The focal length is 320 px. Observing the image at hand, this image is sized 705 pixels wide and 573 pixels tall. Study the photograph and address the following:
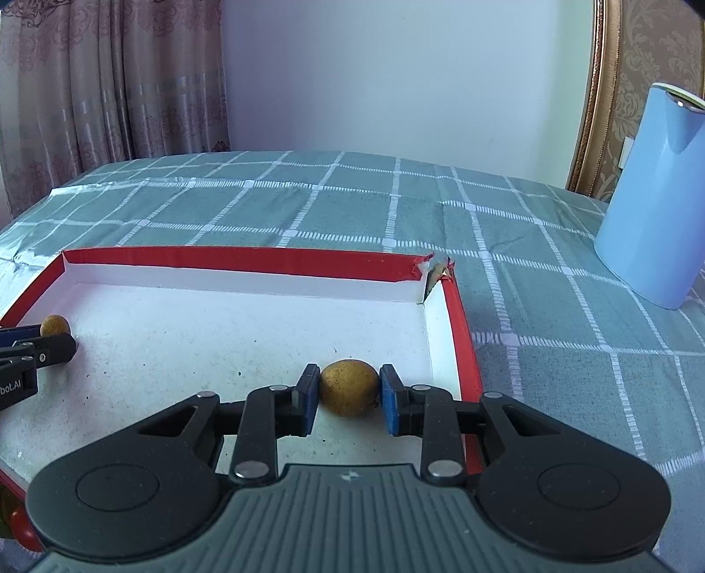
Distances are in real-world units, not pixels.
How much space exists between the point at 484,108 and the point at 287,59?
0.66 meters

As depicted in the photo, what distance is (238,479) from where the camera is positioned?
5.4 cm

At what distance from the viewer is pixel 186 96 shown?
0.93 meters

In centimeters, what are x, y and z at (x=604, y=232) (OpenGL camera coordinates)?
(30.1, 7.3, -29.8)

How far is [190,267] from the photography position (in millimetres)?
220

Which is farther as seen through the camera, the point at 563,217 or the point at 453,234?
the point at 563,217

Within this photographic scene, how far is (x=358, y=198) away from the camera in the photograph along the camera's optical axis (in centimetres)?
36.3

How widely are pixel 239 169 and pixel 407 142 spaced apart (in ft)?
2.17

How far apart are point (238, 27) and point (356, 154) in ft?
3.03

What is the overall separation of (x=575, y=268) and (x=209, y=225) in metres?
0.38

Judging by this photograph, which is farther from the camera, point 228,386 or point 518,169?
point 518,169

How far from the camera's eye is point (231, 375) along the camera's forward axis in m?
0.17

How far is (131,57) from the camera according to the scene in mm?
624

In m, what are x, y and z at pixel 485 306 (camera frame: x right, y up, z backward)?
(0.100, -0.008, -0.227)

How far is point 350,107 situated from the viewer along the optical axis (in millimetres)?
935

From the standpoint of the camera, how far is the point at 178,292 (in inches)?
8.76

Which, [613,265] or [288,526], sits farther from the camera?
[613,265]

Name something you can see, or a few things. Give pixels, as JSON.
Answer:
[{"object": "tall light-blue cylinder", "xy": [647, 198]}]
